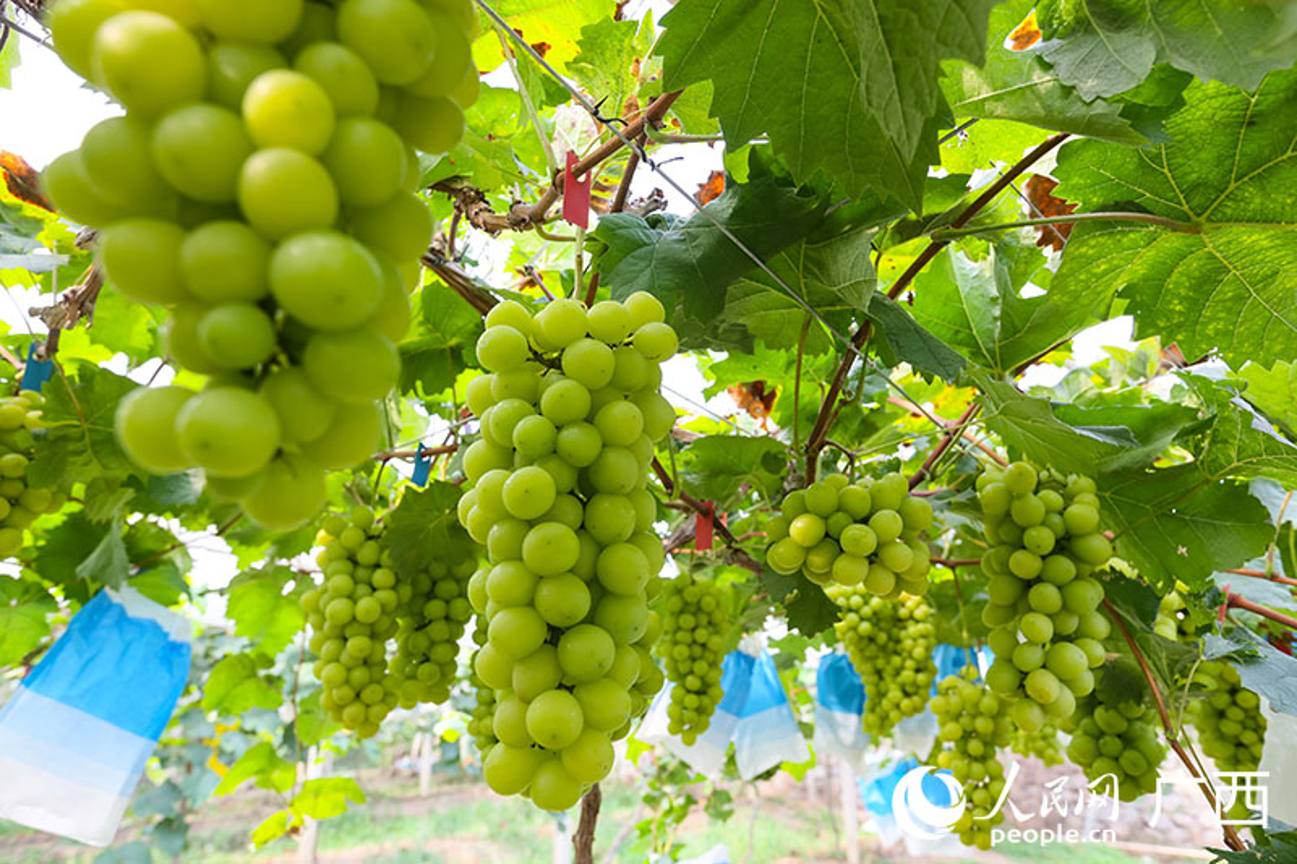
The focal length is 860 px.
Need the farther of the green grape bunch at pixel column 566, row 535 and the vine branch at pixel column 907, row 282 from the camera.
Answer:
I'd go with the vine branch.
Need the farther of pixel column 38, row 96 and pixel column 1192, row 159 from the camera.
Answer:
I'd go with pixel column 38, row 96.
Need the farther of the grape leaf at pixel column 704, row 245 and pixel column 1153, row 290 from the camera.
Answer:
I'd go with pixel column 1153, row 290.
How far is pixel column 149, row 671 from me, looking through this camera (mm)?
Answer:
Estimated at 842 millimetres.
